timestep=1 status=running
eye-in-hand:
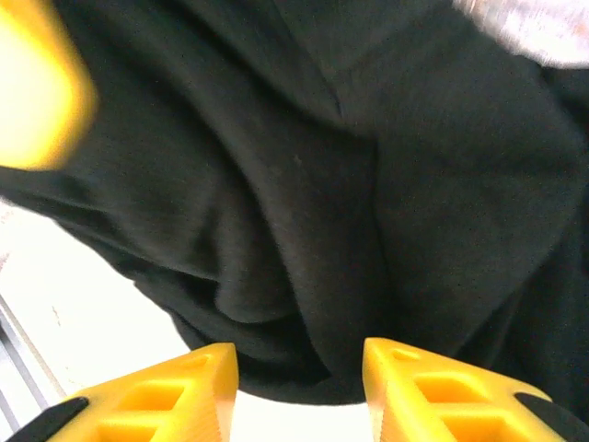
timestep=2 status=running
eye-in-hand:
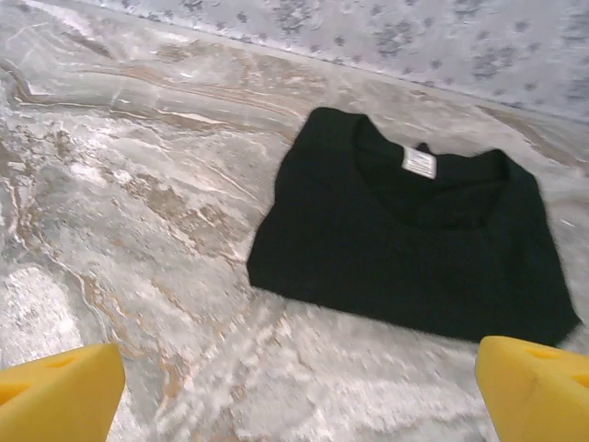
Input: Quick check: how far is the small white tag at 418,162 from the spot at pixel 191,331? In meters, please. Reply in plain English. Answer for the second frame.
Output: Straight-line distance, the small white tag at 418,162 to the spot at pixel 191,331: 0.24 m.
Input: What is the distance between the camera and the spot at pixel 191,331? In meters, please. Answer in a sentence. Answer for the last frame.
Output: The distance between the lens and the spot at pixel 191,331 is 0.28 m.
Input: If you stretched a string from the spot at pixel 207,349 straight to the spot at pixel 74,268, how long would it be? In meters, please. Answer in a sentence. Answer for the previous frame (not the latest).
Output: The vector from the spot at pixel 207,349 to the spot at pixel 74,268 has a length of 0.31 m.
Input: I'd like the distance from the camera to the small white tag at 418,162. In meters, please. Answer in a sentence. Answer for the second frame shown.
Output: The small white tag at 418,162 sits 0.31 m from the camera.
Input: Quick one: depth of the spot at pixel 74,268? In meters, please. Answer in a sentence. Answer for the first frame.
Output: The spot at pixel 74,268 lies at roughly 0.34 m from the camera.
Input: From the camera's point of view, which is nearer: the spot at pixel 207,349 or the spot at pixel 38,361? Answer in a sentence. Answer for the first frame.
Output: Of the two, the spot at pixel 207,349 and the spot at pixel 38,361, the one nearest the camera is the spot at pixel 207,349.
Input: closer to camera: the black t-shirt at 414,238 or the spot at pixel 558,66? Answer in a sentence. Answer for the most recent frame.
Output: Out of the black t-shirt at 414,238 and the spot at pixel 558,66, closest to the camera is the black t-shirt at 414,238.
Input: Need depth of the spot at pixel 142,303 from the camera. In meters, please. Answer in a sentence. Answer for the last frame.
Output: The spot at pixel 142,303 sits 0.29 m from the camera.
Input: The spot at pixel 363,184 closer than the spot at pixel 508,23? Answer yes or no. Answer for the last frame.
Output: Yes.
